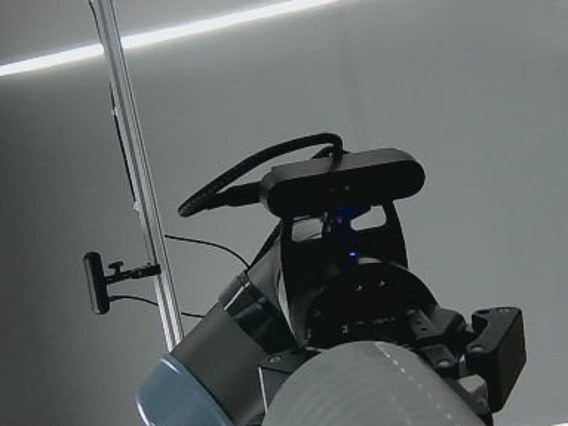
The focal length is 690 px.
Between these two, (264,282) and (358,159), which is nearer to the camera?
(358,159)

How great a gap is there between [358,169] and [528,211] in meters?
2.163

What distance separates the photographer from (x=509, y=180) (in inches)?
94.05

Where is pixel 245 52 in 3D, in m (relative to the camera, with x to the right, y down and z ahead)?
(-0.139, -0.588, 2.559)

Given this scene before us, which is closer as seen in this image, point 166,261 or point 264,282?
point 264,282

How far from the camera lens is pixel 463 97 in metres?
2.405

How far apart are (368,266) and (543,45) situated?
223.8 cm

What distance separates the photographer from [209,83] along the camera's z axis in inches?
102.07

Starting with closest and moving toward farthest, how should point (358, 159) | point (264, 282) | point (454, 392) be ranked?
point (454, 392), point (358, 159), point (264, 282)

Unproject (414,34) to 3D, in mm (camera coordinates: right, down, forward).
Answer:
(465, -637, 2429)

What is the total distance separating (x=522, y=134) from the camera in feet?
7.781

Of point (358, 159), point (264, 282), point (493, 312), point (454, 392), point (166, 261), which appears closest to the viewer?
point (454, 392)

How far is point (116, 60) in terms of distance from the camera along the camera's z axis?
1.408 metres

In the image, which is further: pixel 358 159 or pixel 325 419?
pixel 358 159

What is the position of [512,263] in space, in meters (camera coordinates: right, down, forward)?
(0.814, 0.181, 2.397)

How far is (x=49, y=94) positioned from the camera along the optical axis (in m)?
2.693

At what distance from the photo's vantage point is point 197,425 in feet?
1.583

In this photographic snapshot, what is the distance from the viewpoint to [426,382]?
24.4cm

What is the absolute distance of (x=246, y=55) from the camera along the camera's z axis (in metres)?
2.558

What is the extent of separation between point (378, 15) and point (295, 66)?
350 mm

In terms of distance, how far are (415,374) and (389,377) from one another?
1.1 centimetres

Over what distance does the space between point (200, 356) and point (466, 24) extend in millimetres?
2168

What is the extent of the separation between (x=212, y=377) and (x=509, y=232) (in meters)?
2.094
